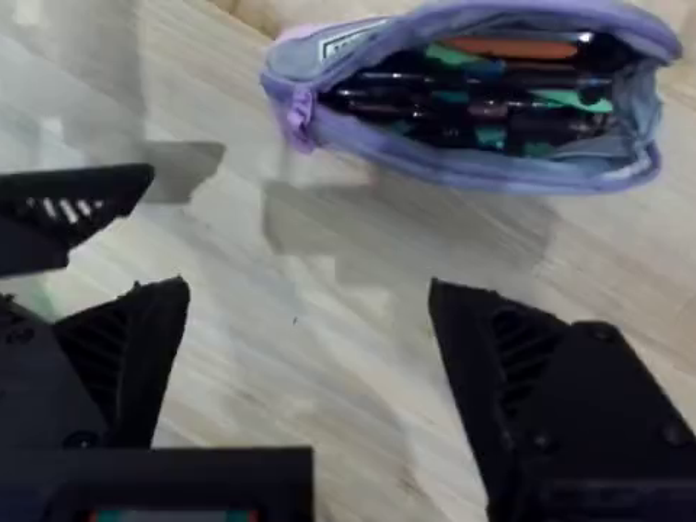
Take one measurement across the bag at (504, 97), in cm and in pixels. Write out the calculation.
Real span: about 20.7 cm
Edge pixels: (268, 97), (657, 97)
Apparent span = 657 - 268 = 389 px
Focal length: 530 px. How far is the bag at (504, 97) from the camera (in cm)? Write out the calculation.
Depth = focal length * real span / apparent span = 530 * 20.7 / 389 = 28.2 cm
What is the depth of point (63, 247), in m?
0.253
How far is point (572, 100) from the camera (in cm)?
30.5
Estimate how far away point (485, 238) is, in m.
0.366
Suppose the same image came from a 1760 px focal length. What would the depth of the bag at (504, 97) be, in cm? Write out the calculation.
Depth = focal length * real span / apparent span = 1760 * 20.7 / 389 = 93.7 cm
